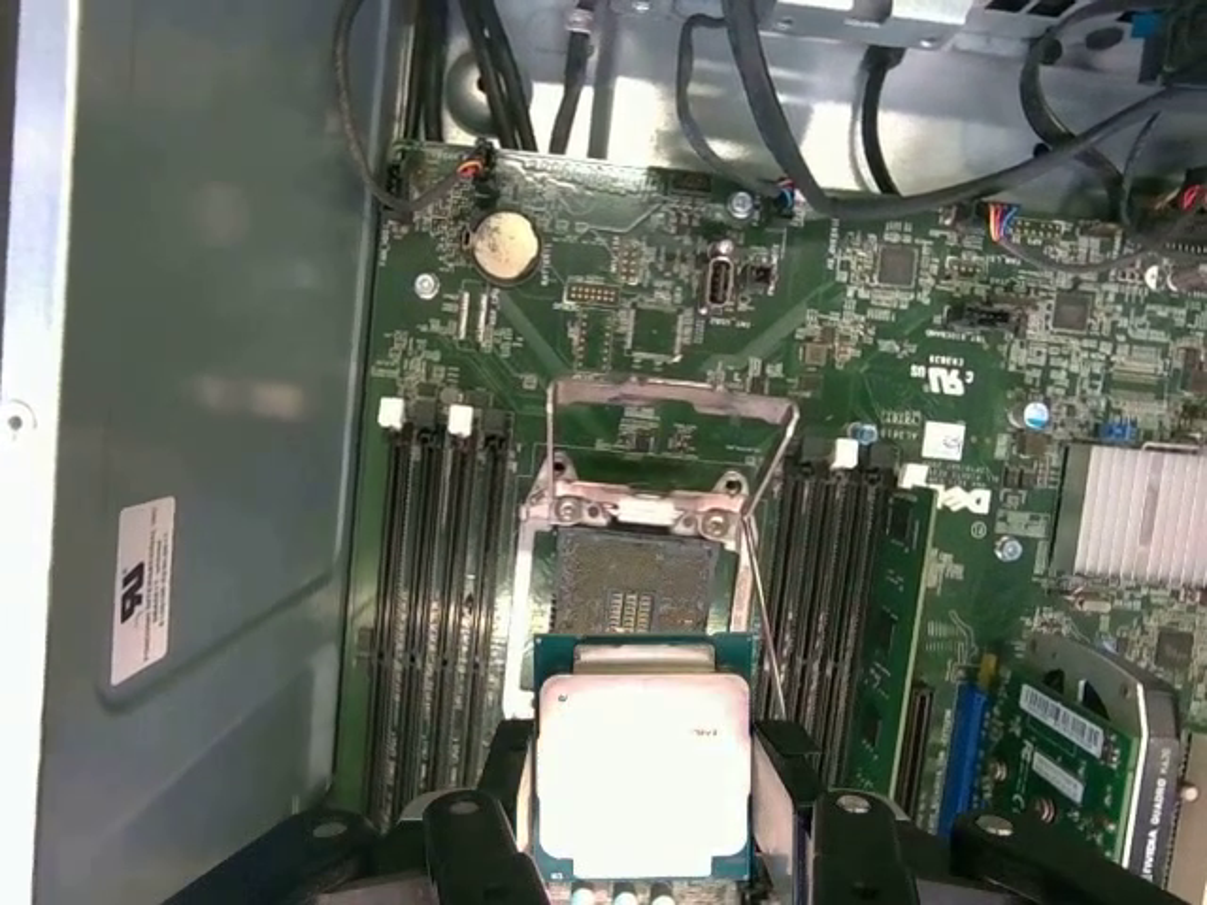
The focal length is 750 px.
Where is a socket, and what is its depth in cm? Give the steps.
Location: (632, 587)
Opposite edges: (554, 580), (716, 589)
Apparent span = √((716 − 554)² + (589 − 580)²) = 162 px
Real span ≈ 5.2 cm
Distance from the camera = focal length × real span / apparent span = 750 × 5.2 / 162 = 24.1 cm
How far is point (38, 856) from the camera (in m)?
0.094
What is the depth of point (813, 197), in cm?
21.1
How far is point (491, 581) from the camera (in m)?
0.240
